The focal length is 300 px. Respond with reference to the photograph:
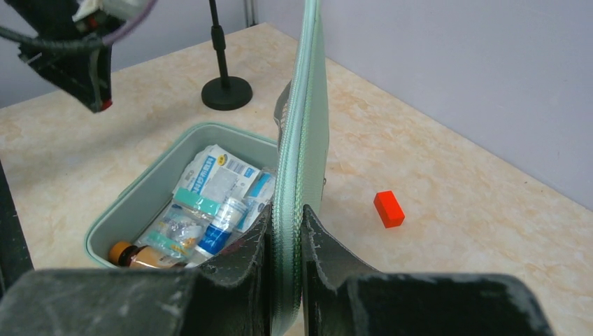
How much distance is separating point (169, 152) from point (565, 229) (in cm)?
61.5

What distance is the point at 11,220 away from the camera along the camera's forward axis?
1.477 feet

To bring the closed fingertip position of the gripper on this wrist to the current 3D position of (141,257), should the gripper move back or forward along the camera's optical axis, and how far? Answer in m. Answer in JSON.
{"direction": "forward", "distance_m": 0.211}

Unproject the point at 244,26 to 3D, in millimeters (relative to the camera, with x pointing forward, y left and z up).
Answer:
(946, 165, 449)

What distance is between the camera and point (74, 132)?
575 millimetres

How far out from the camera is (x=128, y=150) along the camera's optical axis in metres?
0.55

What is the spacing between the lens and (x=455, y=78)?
560 millimetres

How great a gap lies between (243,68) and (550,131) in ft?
2.05

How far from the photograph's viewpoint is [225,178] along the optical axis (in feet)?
1.48

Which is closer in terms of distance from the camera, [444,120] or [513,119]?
[513,119]

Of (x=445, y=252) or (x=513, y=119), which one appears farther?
(x=513, y=119)

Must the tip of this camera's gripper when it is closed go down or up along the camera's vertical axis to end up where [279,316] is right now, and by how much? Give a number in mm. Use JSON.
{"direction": "down", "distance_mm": 31}

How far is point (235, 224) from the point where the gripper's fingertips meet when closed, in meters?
0.28

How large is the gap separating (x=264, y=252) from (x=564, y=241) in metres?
0.55

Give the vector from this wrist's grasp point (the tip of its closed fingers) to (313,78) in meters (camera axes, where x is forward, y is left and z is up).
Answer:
(0.017, -0.013, 0.070)

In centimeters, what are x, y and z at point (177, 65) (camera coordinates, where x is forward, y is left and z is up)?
(74.2, 29.5, 25.8)

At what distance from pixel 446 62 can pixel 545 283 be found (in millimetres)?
391

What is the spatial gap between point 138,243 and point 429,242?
414 mm

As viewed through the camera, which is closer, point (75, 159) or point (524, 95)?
point (524, 95)

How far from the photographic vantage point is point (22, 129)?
576mm

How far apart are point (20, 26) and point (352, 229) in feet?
2.51

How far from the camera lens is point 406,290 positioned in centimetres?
3.3

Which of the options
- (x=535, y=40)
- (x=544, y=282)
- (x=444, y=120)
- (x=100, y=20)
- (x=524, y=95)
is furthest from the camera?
(x=444, y=120)

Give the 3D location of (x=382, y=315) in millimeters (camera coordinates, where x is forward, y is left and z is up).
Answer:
(32, -9, -15)

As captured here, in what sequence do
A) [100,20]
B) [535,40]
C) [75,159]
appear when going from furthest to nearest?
[75,159] > [535,40] > [100,20]

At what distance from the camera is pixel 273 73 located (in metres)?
0.73

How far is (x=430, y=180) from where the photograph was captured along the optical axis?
0.52 metres
